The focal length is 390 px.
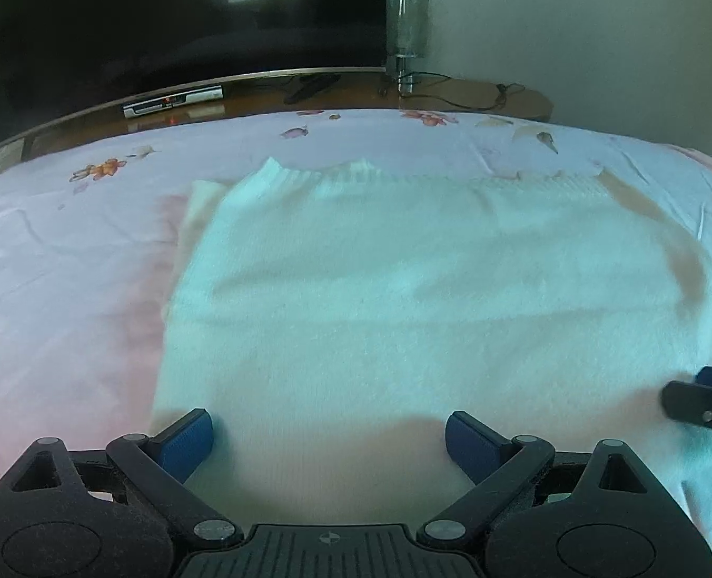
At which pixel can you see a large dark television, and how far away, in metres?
(172, 27), 0.703 metres

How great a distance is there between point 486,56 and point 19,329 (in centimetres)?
126.2

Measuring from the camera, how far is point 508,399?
0.514 ft

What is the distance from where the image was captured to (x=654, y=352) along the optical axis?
0.173m

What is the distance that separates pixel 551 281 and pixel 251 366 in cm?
17.4

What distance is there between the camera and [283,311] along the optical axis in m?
0.192

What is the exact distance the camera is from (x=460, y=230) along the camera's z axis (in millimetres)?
253

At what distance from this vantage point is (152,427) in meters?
0.138

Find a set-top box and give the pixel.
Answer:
(172, 101)

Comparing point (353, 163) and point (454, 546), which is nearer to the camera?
point (454, 546)

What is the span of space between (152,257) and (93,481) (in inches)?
7.48

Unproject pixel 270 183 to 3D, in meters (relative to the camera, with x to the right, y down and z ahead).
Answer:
(-0.064, -0.082, 0.291)

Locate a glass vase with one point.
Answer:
(407, 16)

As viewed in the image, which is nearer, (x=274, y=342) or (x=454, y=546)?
(x=454, y=546)

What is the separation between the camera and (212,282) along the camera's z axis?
0.682 feet

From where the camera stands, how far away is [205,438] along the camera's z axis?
12.7 centimetres

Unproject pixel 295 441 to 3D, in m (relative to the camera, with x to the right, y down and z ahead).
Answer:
(-0.023, 0.058, 0.141)

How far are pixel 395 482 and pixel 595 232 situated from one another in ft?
0.790

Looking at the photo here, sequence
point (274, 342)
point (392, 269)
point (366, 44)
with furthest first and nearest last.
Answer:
point (366, 44), point (392, 269), point (274, 342)

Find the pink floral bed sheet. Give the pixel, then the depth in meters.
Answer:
(41,274), 0.225 meters

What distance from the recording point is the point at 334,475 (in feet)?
0.431

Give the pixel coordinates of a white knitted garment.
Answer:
(409, 300)

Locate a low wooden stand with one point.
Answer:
(462,98)
